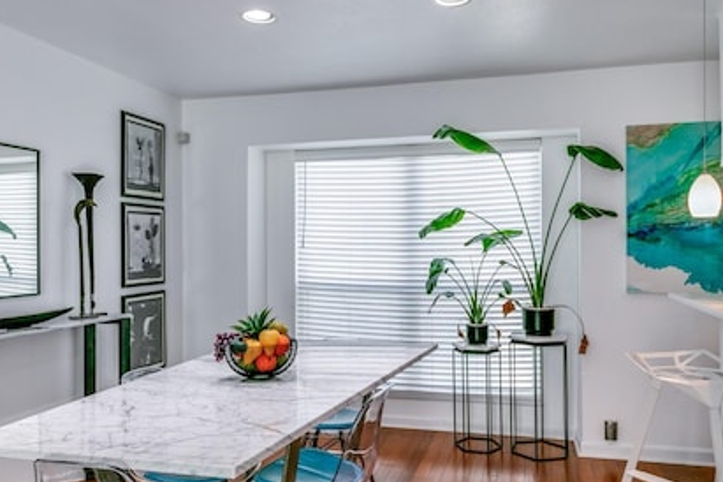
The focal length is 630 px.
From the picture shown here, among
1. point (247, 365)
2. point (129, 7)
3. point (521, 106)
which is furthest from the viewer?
point (521, 106)

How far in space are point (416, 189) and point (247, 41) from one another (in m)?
1.79

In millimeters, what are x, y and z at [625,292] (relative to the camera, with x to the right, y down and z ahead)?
(1696, 334, 4006)

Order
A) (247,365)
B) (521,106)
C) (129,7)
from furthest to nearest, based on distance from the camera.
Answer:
(521,106), (129,7), (247,365)

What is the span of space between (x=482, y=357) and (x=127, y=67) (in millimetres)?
3103

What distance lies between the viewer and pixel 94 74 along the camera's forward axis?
3898mm

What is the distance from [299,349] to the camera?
3228 millimetres

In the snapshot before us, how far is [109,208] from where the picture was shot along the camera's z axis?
13.3ft

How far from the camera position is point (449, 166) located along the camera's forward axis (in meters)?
4.66

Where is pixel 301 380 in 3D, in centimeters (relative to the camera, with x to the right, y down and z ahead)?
(-24, 55, 250)

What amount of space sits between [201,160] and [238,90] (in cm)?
65

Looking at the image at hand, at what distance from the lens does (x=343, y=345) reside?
3.30 m

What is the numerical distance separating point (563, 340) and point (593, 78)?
1.70 metres

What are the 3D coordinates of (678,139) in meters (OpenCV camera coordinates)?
(1.98, -0.63, 3.89)

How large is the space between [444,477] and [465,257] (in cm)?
160

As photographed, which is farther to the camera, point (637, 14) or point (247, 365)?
point (637, 14)

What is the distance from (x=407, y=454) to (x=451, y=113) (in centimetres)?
232

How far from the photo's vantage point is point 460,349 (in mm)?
4152

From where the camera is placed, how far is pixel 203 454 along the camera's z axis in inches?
64.4

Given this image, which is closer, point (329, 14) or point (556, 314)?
point (329, 14)

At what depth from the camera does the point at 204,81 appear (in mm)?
4373

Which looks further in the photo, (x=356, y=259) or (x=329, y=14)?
(x=356, y=259)

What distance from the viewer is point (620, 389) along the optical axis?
4.03m
